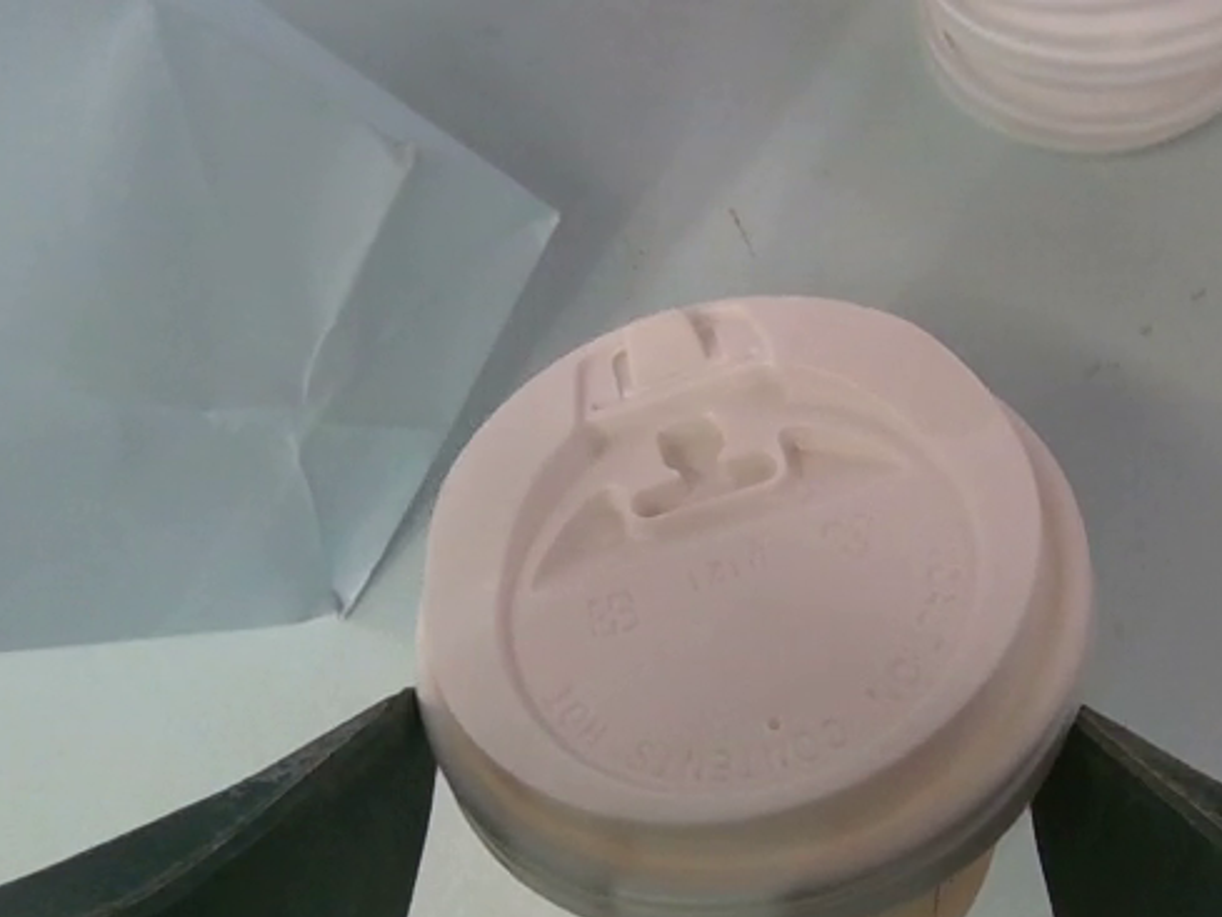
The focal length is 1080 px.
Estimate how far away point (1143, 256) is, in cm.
25.7
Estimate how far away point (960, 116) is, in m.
0.277
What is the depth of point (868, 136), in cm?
27.9
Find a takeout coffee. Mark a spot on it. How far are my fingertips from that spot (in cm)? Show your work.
Where the fingertips would meet: at (727, 722), depth ≈ 14.9 cm
Takeout coffee: at (760, 600), depth ≈ 12.1 cm
Ahead = object depth − fingertip depth = 12.1 − 14.9 = -2.8 cm
Right of the fingertips ≈ 0.4 cm
Down from the fingertips ≈ -1.7 cm
Straight-line distance = √(ahead² + right² + down²) = √((-2.8)² + 0.4² + (-1.7)²) = 3.3 cm
